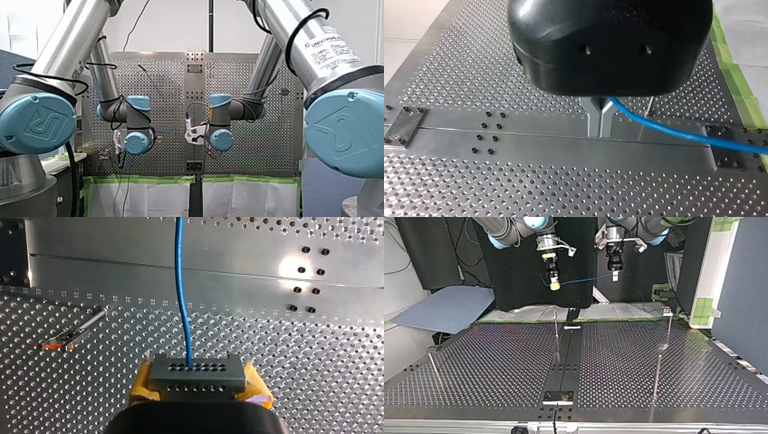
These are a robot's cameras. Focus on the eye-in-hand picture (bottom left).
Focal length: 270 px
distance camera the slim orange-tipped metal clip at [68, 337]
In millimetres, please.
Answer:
321 mm
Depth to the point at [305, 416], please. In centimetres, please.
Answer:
50.4 cm
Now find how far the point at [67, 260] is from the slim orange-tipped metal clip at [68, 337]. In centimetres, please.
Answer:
15.7 cm
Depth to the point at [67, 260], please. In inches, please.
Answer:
16.4 in
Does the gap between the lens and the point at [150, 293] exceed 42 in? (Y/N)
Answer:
N
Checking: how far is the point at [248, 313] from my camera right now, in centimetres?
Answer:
44.5 cm
